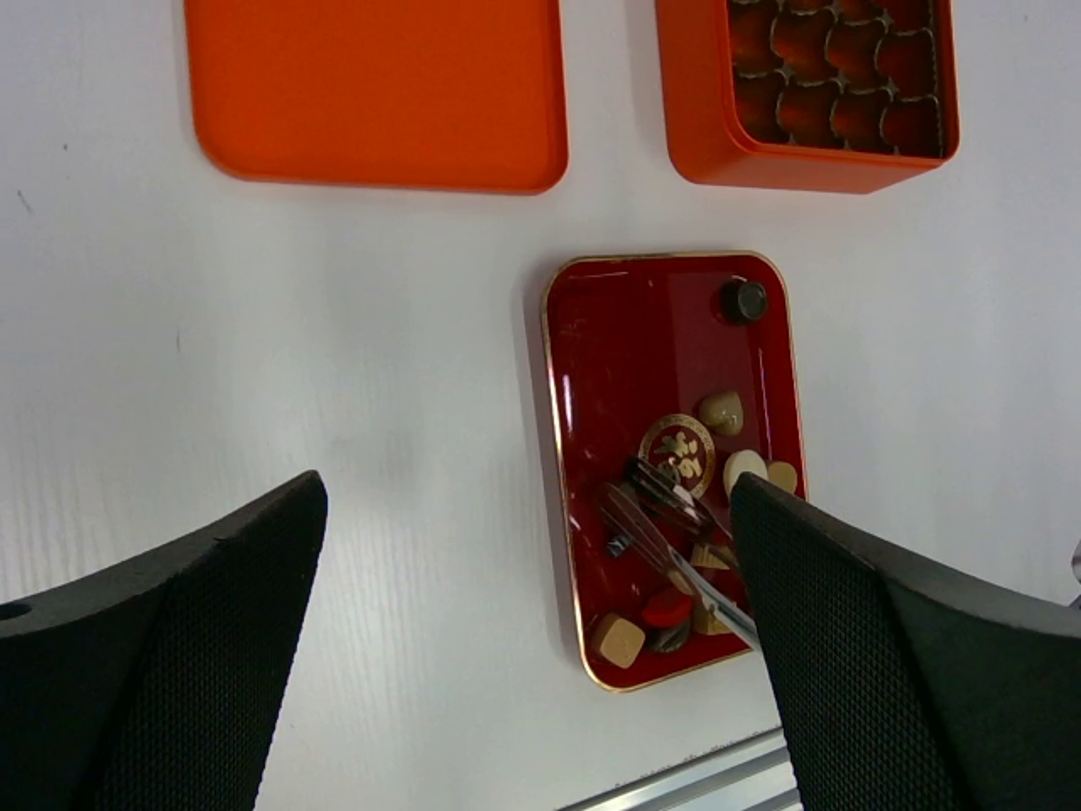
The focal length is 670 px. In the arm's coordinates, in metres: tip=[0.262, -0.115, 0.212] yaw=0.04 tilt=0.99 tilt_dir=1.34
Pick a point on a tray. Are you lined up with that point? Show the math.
Tray: at (429, 93)
Going straight down, the gripper lands at: (380, 468)
Offset right in the image ≈ 0.020 m
Offset up in the image ≈ 0.193 m
Image right, in the arm's axes = (cos(yaw), sin(yaw)) = (cos(0.04), sin(0.04)) = (0.999, 0.040)
Image up, in the arm's axes = (-sin(yaw), cos(yaw)) = (-0.040, 0.999)
Move = offset right × image right + offset up × image up = 0.020 × (0.999, 0.040) + 0.193 × (-0.040, 0.999) = (0.012, 0.194) m
Goal = tip + move = (0.262, -0.115) + (0.012, 0.194) = (0.274, 0.079) m
Distance to move = √(0.012² + 0.194²) = 0.194 m
Lined up (within 0.02 m)? 0.194 ≥ 0.02, so no
